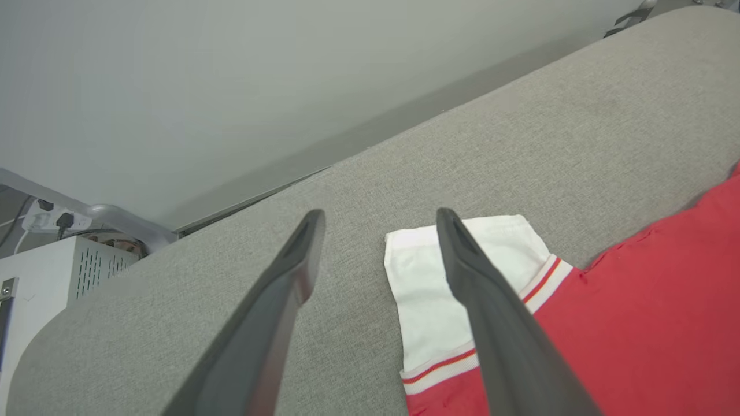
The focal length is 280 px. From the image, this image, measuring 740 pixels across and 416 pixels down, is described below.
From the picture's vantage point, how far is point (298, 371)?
21.9cm

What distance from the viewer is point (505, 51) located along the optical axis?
51.7 cm

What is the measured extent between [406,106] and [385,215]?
1.099 feet

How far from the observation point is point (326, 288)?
24.7 cm

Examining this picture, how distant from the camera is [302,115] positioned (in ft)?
1.524

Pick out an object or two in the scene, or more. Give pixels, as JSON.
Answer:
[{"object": "power strip", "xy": [52, 219]}]

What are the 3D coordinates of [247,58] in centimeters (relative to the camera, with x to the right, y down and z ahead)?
(-15.4, -17.5, 34.9)

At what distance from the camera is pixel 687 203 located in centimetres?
25.3

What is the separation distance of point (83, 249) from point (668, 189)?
909mm

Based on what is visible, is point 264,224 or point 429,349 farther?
point 264,224

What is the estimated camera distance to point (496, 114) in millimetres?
334

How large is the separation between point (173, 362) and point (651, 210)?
1.467 ft

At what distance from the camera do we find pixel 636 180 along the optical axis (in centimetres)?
26.8

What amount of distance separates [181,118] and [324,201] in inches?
10.06

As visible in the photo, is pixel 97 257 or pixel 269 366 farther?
pixel 97 257

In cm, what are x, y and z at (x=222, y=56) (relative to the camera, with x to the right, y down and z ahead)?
(-17.8, -17.1, 33.6)

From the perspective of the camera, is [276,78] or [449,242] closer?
[449,242]

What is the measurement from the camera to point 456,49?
47.1cm
